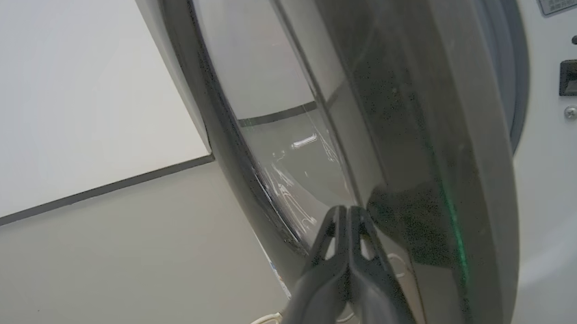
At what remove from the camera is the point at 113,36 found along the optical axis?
133.8 centimetres

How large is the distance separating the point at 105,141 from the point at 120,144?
5.4 cm

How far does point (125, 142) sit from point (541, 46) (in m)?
1.509

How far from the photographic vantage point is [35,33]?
52.81 inches

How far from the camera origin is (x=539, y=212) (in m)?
0.198

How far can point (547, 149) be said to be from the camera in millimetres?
178

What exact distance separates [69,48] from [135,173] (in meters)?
0.528

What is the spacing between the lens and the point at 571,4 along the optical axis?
139 mm

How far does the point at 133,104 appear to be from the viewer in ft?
4.622

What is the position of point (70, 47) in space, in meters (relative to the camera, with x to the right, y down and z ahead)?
(-0.813, -0.432, 1.359)

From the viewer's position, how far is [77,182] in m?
1.451

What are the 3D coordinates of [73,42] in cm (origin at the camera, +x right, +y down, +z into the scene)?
(-79.8, -45.1, 135.3)

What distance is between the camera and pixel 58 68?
1377 mm

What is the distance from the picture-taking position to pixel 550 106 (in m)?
0.167

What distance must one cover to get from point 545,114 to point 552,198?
5.7 cm

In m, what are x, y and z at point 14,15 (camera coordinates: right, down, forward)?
(-0.980, -0.528, 1.301)

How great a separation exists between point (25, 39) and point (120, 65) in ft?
1.120
